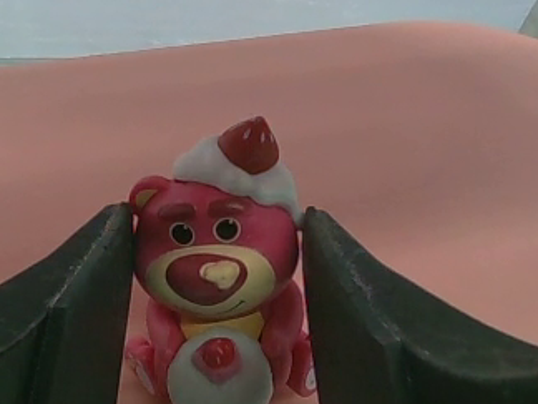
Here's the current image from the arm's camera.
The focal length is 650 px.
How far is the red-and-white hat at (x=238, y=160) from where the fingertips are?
0.8 in.
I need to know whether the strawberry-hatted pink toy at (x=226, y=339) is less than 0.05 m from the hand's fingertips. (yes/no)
Yes.
